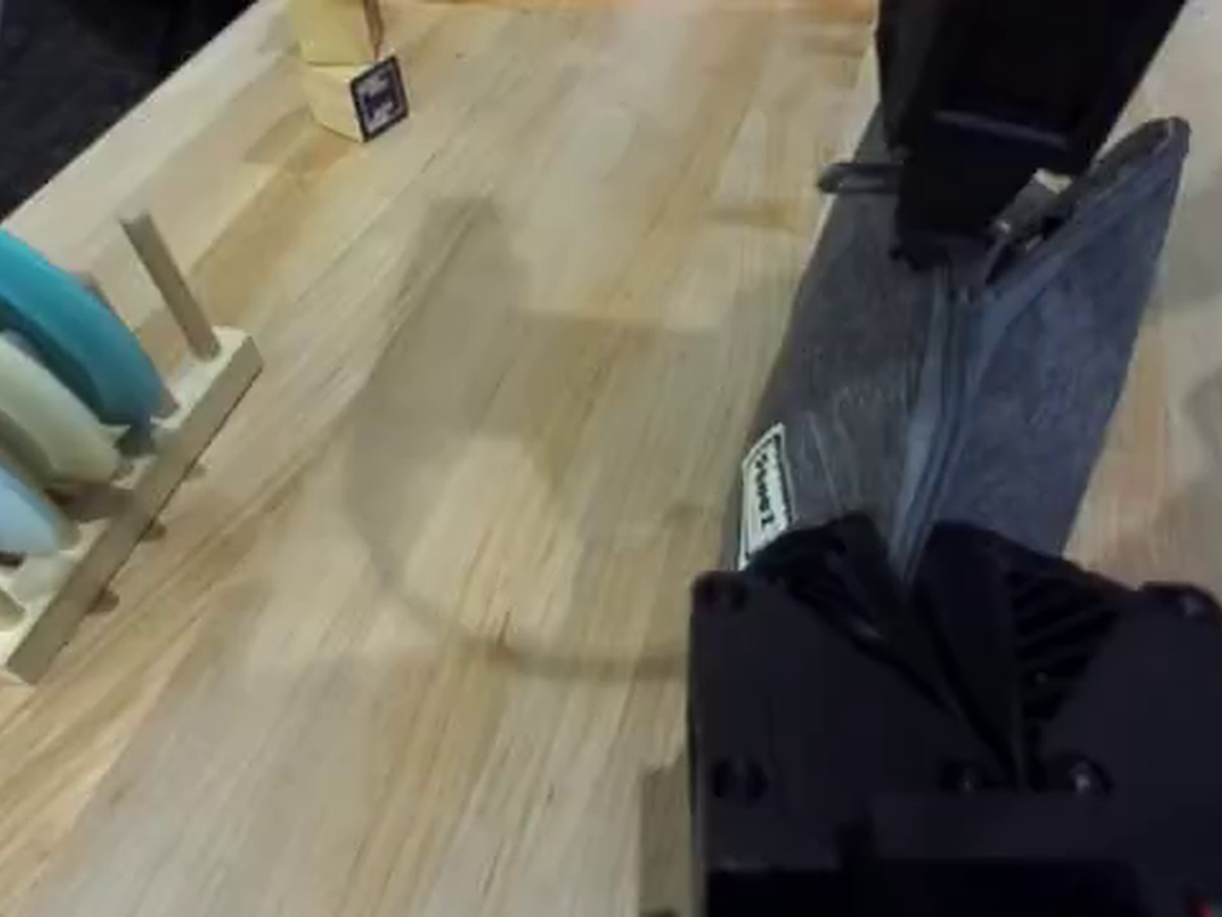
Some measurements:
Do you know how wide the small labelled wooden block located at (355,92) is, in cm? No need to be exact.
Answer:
4
